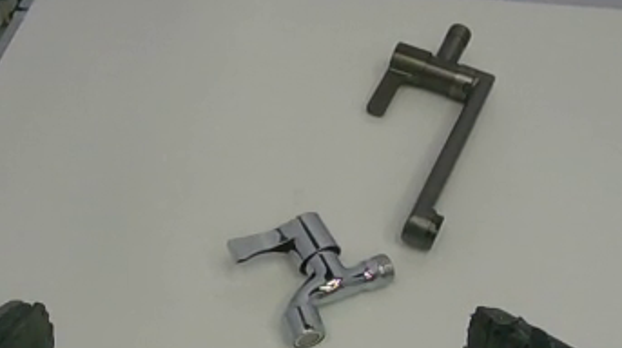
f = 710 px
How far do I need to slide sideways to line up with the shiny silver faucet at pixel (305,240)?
1.0in right.

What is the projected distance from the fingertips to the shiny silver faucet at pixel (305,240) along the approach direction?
7.7in from the fingertips.

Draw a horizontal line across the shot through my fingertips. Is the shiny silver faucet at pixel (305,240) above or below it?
In the shot, the shiny silver faucet at pixel (305,240) is above the fingertips.

